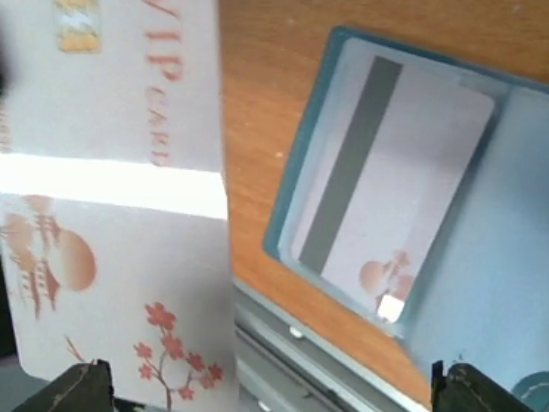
Between the surface at (80, 346) and the surface at (170, 132), the nearer to the camera turns out to be the surface at (170, 132).
Of the surface at (298, 155) and the surface at (191, 381), the camera is farther from the surface at (298, 155).
The camera sees the surface at (239, 89) at a depth of 28.6 cm.
